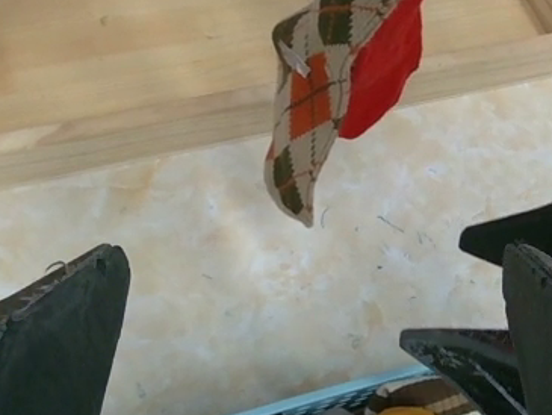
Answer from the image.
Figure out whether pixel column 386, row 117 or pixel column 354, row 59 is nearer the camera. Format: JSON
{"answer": "pixel column 354, row 59"}
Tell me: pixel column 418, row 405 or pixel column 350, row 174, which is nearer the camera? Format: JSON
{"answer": "pixel column 418, row 405"}
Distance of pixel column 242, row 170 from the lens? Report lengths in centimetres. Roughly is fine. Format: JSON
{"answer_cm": 53}
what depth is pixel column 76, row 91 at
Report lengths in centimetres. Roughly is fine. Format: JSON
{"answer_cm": 53}
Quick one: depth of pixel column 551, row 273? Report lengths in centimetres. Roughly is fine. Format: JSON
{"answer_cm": 12}
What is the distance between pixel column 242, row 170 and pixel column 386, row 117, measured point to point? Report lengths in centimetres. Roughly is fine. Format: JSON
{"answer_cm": 14}
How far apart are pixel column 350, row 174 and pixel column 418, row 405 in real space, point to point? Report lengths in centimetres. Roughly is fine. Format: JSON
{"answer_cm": 21}
